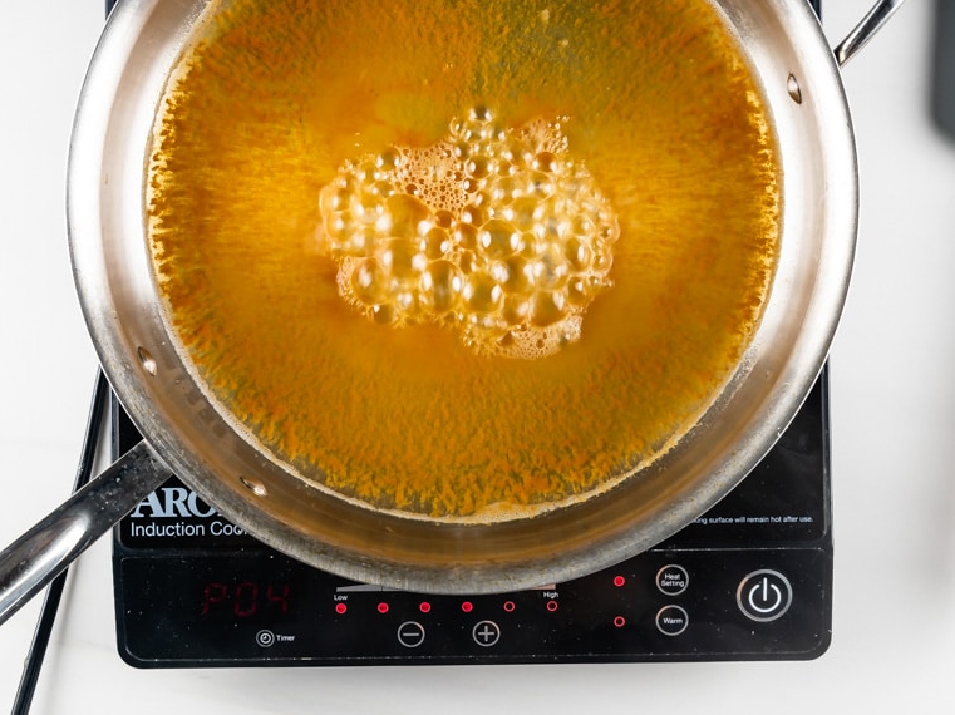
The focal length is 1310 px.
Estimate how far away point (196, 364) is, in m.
0.51
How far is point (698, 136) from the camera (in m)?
0.51
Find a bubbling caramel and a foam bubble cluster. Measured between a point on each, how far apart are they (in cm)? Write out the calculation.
Bubbling caramel: pixel (462, 202), depth ≈ 51.3 cm
Foam bubble cluster: pixel (474, 236), depth ≈ 51.4 cm
Offset across the image ≈ 1.5 cm
Depth offset = 51.4 - 51.3 = 0.1 cm
Distance = √(offset across the image² + depth offset²) = √(1.5² + 0.1²) = 1.5 cm
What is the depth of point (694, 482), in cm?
49.3
